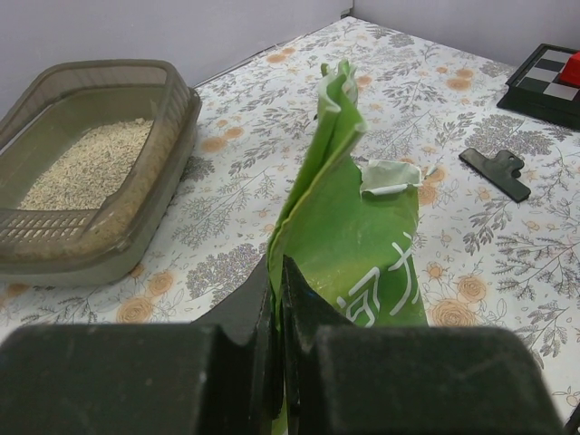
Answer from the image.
**Question:** Distance of the spot at (43,115) from the lens? I need it in inches.
**Answer:** 21.4

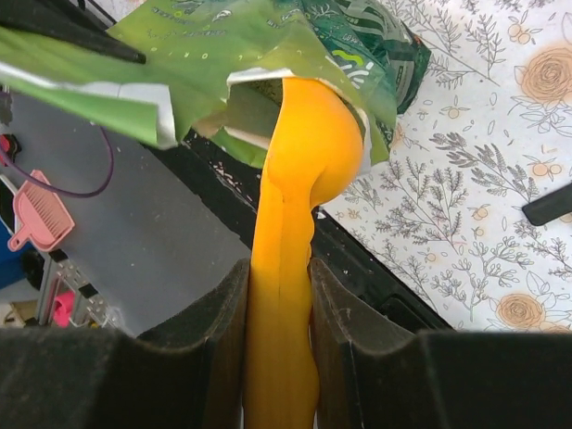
**Question:** Distance of the spot at (196,296) from the lens? I need it in inches.
**Answer:** 23.7

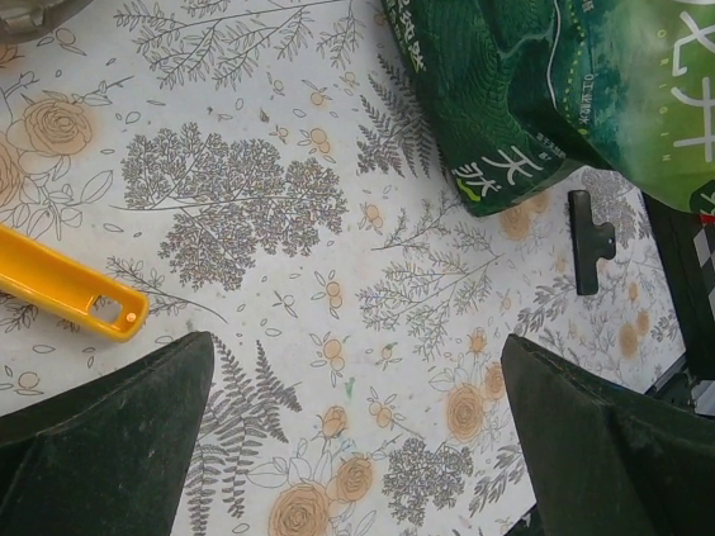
**Question:** Distance of the spot at (425,132) from the lens? I need it in inches.
**Answer:** 14.6

